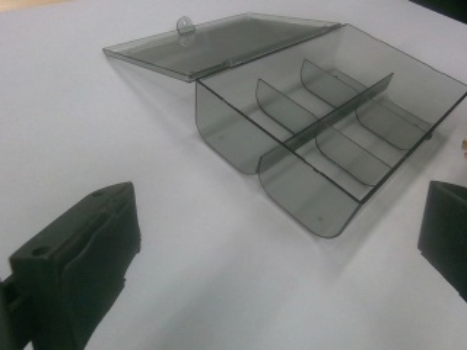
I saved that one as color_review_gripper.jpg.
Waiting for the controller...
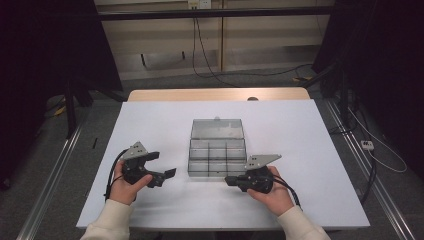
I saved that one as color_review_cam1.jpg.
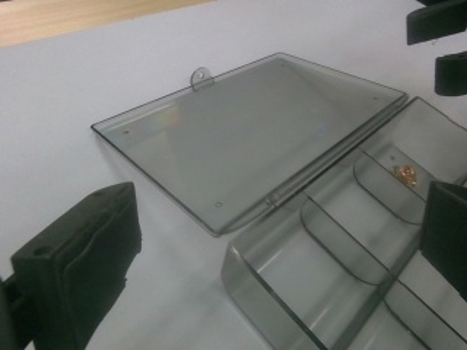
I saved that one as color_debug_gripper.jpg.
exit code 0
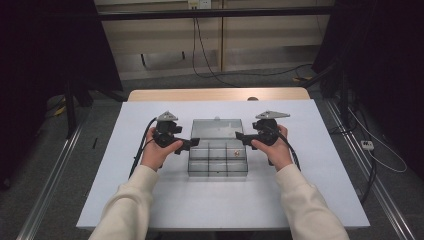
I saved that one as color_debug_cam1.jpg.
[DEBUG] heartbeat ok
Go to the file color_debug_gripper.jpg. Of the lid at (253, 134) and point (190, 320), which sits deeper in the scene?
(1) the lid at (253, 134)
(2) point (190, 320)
(1) the lid at (253, 134)
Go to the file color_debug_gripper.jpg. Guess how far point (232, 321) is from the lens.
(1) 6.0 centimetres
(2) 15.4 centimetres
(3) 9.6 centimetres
(2) 15.4 centimetres
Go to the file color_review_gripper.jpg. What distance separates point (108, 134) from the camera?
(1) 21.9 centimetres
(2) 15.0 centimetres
(1) 21.9 centimetres
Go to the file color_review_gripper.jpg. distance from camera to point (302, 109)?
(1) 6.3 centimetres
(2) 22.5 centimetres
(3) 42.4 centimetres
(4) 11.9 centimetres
(2) 22.5 centimetres
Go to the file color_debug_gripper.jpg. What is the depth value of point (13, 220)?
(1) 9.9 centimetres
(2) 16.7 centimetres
(2) 16.7 centimetres
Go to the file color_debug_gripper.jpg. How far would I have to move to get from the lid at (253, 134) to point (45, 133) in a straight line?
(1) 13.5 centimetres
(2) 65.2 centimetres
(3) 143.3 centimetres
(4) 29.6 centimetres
(1) 13.5 centimetres
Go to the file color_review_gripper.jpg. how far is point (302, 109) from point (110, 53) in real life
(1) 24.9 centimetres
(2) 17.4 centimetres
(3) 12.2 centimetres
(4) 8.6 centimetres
(2) 17.4 centimetres
